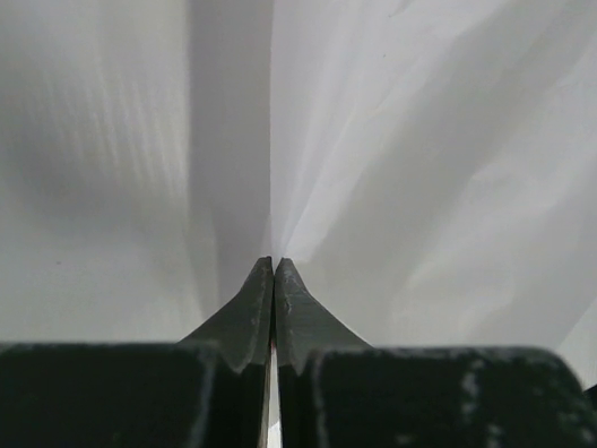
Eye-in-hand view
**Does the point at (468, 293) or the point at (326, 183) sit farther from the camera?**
The point at (468, 293).

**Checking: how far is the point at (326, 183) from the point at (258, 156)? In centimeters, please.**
3.0 cm.

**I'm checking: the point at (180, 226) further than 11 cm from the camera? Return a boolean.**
True

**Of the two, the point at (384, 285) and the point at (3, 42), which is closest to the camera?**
The point at (3, 42).

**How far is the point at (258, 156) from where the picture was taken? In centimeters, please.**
15.4 cm.

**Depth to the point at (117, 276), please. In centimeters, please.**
14.5 cm.

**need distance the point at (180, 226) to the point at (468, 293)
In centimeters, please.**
14.6 cm.

